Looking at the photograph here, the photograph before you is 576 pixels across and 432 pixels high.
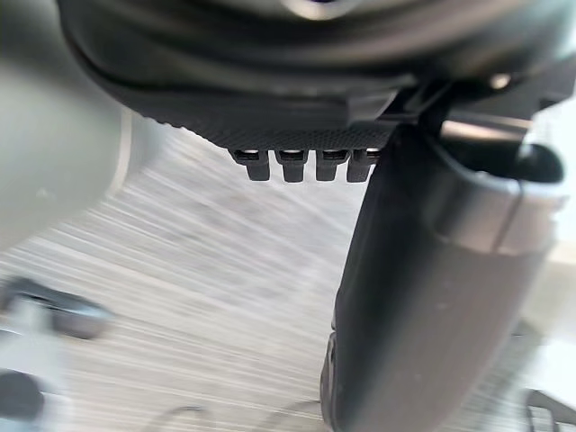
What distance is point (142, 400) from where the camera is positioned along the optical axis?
65.9 cm

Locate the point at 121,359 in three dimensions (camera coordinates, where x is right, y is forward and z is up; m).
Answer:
(-0.412, 0.621, -0.299)

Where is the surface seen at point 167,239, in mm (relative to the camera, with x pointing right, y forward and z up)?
(-306, 621, -23)

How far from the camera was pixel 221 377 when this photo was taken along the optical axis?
0.750m

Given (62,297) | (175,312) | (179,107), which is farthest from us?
(175,312)

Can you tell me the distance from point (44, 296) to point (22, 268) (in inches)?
2.56

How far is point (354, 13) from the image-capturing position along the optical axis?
4.5 centimetres

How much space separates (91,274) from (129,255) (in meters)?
0.078

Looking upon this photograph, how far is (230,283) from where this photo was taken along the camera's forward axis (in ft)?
2.341

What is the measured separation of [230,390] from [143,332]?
307 millimetres

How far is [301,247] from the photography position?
2.622ft

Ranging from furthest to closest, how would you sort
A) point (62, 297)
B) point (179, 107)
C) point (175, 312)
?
point (175, 312) > point (62, 297) > point (179, 107)

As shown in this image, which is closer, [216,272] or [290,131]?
[290,131]

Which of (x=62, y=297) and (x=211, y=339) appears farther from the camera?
(x=211, y=339)

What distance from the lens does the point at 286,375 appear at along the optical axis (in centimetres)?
85.4

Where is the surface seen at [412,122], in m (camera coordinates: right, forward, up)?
(0.021, 0.051, 0.020)

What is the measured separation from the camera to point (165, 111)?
2.02 inches

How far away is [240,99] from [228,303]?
731mm

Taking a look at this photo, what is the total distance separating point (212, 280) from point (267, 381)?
14.97 inches

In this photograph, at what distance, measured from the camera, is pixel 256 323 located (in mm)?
772

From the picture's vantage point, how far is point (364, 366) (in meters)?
0.062

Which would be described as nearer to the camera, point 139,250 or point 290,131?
point 290,131
